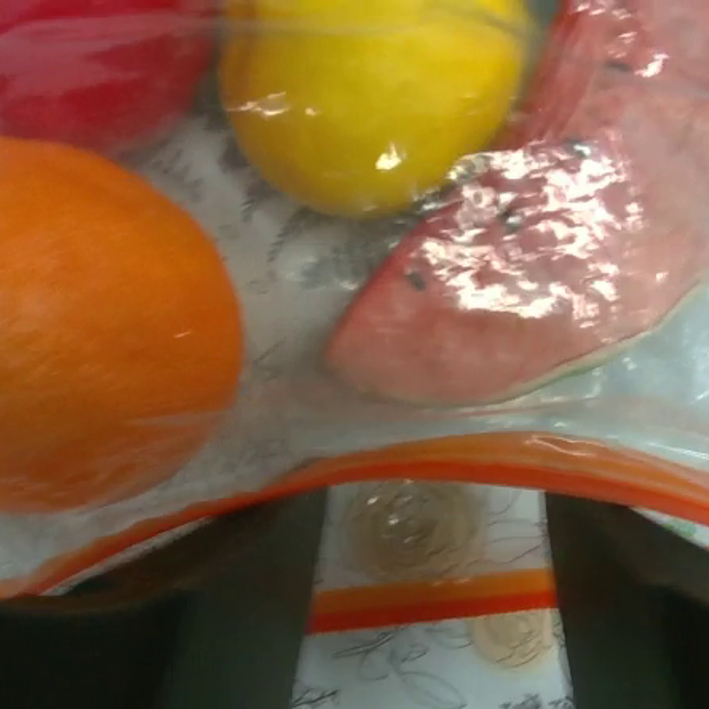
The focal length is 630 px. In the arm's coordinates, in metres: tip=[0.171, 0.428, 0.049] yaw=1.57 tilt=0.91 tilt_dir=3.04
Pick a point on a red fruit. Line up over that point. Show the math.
Red fruit: at (32, 71)
Going straight down, the gripper lands at: (421, 460)
Error right in the image ≈ -0.083 m
Error up in the image ≈ 0.082 m
Image right, in the arm's axes = (cos(yaw), sin(yaw)) = (cos(1.57), sin(1.57)) = (0.001, 1.000)
Image up, in the arm's axes = (-sin(yaw), cos(yaw)) = (-1.000, 0.001)
Move = error right · image right + error up · image up = -0.083 · (0.001, 1.000) + 0.082 · (-1.000, 0.001) = (-0.082, -0.083) m
Goal = tip + move = (0.171, 0.428) + (-0.082, -0.083) = (0.089, 0.345) m
Length of the move = √((-0.082)² + (-0.083)²) = 0.117 m
Lined up already (within 0.02 m)? 0.117 ≥ 0.02, so no
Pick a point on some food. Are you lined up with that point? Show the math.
Food: at (85, 344)
Going straight down, the gripper lands at: (421, 460)
Error right in the image ≈ -0.063 m
Error up in the image ≈ 0.025 m
Image right, in the arm's axes = (cos(yaw), sin(yaw)) = (cos(1.57), sin(1.57)) = (0.001, 1.000)
Image up, in the arm's axes = (-sin(yaw), cos(yaw)) = (-1.000, 0.001)
Move = error right · image right + error up · image up = -0.063 · (0.001, 1.000) + 0.025 · (-1.000, 0.001) = (-0.025, -0.063) m
Goal = tip + move = (0.171, 0.428) + (-0.025, -0.063) = (0.146, 0.365) m
Length of the move = √((-0.025)² + (-0.063)²) = 0.068 m
Lined up (within 0.02 m)? 0.068 ≥ 0.02, so no
